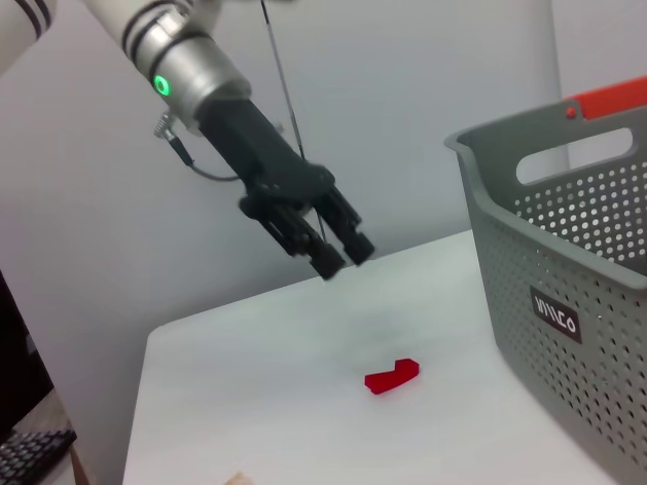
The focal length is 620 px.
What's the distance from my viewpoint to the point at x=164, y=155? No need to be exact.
The depth is 0.77 metres.

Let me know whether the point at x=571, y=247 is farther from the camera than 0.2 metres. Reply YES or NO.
YES.

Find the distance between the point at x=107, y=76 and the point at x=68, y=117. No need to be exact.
My estimate is 0.07 metres.

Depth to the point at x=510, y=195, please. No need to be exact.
The point at x=510, y=195 sits about 0.54 metres away.

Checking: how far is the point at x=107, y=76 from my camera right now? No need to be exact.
0.73 metres, roughly.

